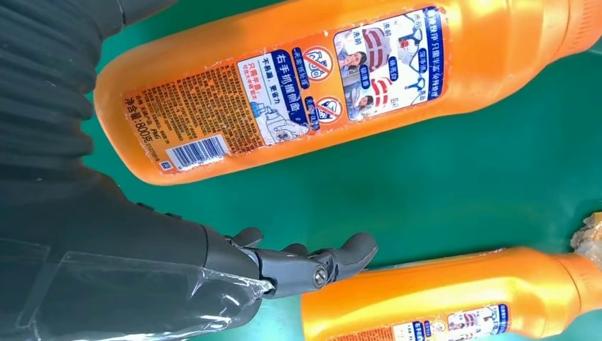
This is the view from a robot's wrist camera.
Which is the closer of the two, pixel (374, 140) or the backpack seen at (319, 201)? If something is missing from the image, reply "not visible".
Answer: not visible
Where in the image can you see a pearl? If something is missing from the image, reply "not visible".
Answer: not visible
Find a back label and give the pixel. If something is missing from the image, reply "not visible".
Answer: (284, 93)
